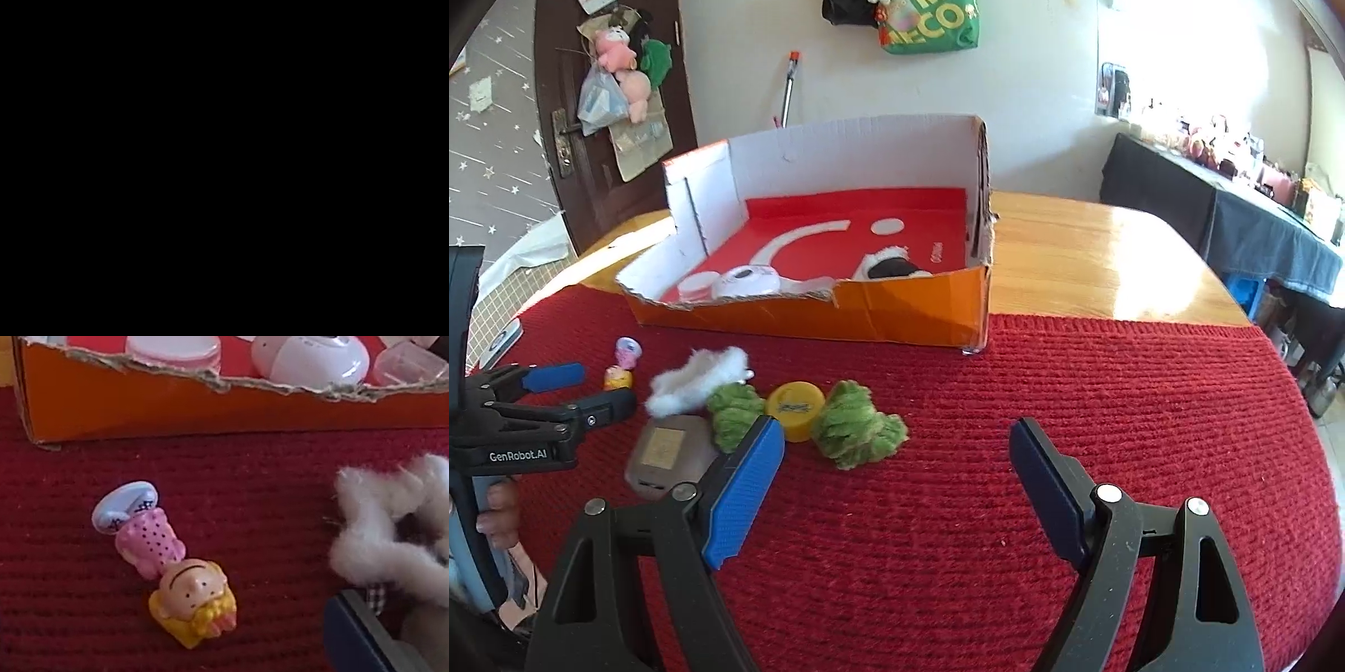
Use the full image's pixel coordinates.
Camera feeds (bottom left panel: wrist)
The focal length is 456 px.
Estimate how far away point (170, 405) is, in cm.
14.5
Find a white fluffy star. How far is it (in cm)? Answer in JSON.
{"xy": [416, 533], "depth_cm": 13.5}
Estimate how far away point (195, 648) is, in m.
0.12
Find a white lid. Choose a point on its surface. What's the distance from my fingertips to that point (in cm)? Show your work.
Where the fingertips would meet: pixel (156, 590), depth ≈ 13.1 cm
White lid: pixel (172, 344), depth ≈ 17.7 cm
Forward = object depth - fingertip depth = 17.7 - 13.1 = 4.6 cm
Right of the fingertips ≈ 0.6 cm
Down from the fingertips ≈ -8.6 cm
Total distance = sqrt(forward^2 + right^2 + down^2) = sqrt(4.6^2 + 0.6^2 + (-8.6)^2) = 9.8 cm
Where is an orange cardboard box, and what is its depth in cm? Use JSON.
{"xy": [290, 411], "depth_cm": 15.3}
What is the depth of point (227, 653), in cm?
11.9
